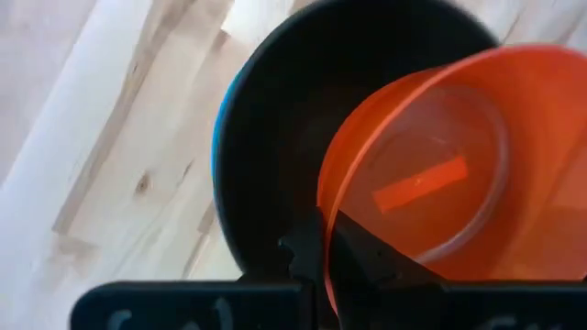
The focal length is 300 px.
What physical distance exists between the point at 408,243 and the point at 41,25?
29.9 centimetres

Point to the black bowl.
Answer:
[266, 146]

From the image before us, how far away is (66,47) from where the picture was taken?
230 millimetres

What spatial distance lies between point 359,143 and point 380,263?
0.047 m

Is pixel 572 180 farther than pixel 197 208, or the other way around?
pixel 197 208

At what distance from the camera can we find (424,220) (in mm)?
148

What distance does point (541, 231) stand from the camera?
5.50 inches

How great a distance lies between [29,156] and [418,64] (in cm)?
29.4

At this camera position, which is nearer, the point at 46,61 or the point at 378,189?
the point at 378,189

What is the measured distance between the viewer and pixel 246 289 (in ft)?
0.114

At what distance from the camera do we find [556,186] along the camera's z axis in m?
0.137

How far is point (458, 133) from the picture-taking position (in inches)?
5.50

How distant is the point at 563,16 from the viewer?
13.86 inches

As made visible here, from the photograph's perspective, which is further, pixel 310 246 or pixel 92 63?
pixel 92 63

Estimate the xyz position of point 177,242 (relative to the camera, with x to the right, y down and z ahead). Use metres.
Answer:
(-0.113, 0.071, 0.282)

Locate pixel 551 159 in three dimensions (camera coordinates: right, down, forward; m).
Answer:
(0.119, -0.004, 0.136)

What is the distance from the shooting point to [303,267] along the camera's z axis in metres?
0.063

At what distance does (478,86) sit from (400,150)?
1.67 inches
